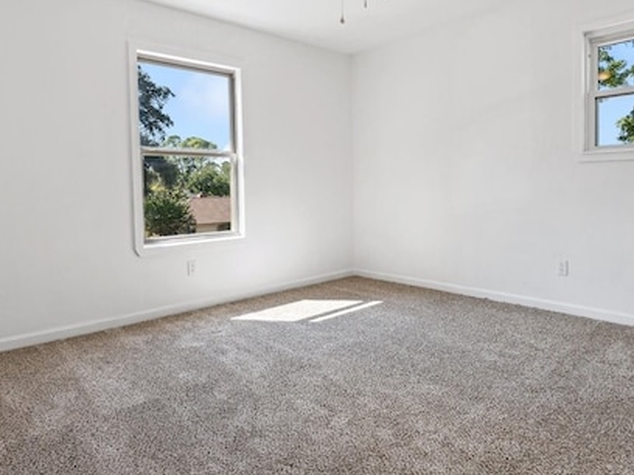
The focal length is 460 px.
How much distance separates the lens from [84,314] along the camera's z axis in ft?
11.4

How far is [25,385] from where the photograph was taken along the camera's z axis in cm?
260

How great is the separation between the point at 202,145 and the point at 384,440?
9.80 ft

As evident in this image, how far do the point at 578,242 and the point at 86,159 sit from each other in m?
3.72

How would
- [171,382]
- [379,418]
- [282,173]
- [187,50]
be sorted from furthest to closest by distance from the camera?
1. [282,173]
2. [187,50]
3. [171,382]
4. [379,418]

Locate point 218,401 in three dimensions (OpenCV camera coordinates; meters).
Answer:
(-0.47, 0.79, 2.33)

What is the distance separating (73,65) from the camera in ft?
10.7

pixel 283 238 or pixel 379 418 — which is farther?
pixel 283 238

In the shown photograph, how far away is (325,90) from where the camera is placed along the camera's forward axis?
15.8 ft

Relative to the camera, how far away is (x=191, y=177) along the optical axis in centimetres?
404

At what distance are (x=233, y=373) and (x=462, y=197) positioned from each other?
2591 mm

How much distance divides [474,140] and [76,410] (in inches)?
137

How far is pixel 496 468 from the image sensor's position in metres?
1.71

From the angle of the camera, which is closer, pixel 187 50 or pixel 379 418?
pixel 379 418

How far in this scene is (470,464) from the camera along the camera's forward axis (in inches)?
68.3

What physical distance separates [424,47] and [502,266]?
2210 millimetres

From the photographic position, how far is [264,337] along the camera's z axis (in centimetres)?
324

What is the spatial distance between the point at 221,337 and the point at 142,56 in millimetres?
2294

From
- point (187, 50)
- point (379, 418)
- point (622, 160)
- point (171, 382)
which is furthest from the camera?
point (187, 50)

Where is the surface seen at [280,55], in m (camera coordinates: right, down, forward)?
(-0.35, -1.82, 4.42)

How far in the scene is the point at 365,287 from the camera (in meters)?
4.61

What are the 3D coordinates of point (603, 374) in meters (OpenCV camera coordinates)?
(1.55, 0.74, 2.43)

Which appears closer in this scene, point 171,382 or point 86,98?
point 171,382
